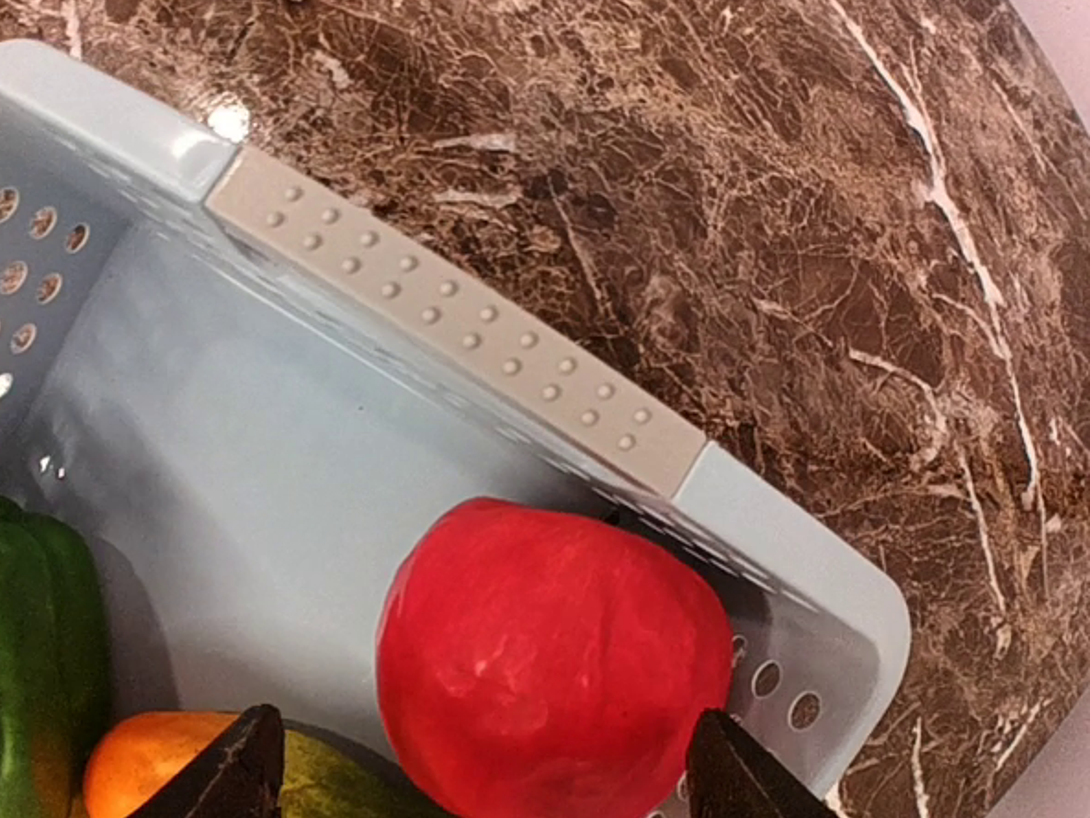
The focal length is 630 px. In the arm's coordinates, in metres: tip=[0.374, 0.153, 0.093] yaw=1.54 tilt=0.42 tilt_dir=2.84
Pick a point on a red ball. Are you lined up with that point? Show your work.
Red ball: at (557, 649)
Going straight down, the gripper lands at: (483, 730)
Gap right in the picture ≈ 0.013 m
Gap up in the picture ≈ 0.015 m
Picture right, in the arm's axes = (cos(yaw), sin(yaw)) = (cos(1.54), sin(1.54)) = (0.031, 1.000)
Picture up, in the arm's axes = (-sin(yaw), cos(yaw)) = (-1.000, 0.031)
Move = gap right × picture right + gap up × picture up = 0.013 × (0.031, 1.000) + 0.015 × (-1.000, 0.031) = (-0.015, 0.013) m
Target = tip + move = (0.374, 0.153) + (-0.015, 0.013) = (0.359, 0.166) m
Length of the move = √((-0.015)² + 0.013²) = 0.01985 m
Lined up (within 0.02 m)? 0.01985 < 0.02, so yes
